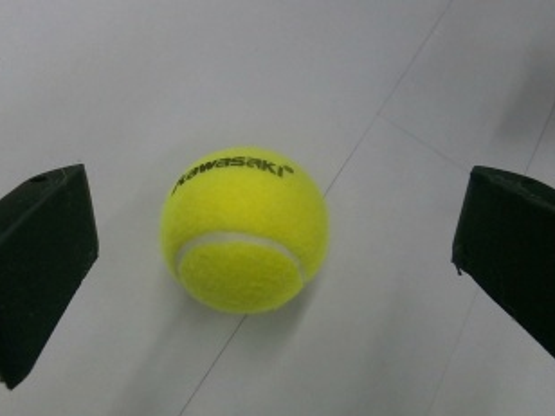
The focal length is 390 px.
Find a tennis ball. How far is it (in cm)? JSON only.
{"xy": [245, 231], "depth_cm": 12.8}
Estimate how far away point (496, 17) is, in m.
0.286
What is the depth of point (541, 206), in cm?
7.0
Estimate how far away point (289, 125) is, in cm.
22.2
